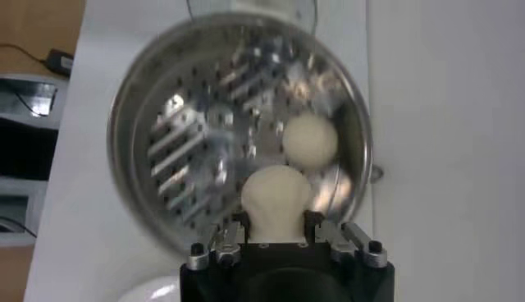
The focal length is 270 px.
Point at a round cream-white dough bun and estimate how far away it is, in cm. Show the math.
Position in the image: (310, 133)
Endpoints: (284, 133), (336, 150)
Span in pixels = √((336 - 284)² + (150 - 133)²) = 55 px
True span ≈ 7.2 cm
Distance from the camera = focal length × true span / span in pixels = 270 × 7.2 / 55 = 35.3 cm
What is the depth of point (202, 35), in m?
0.331
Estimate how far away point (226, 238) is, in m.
0.171
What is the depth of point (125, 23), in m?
0.522
